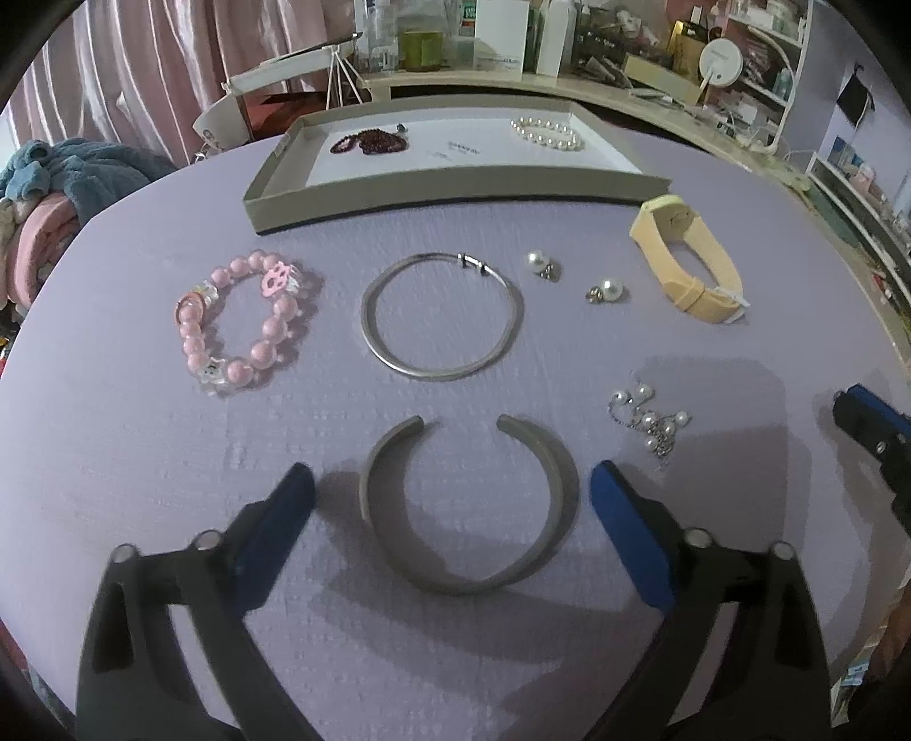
Q1. Jaw opening for the silver cuff at (368, 304) (cm)?
A1. 7.1 cm

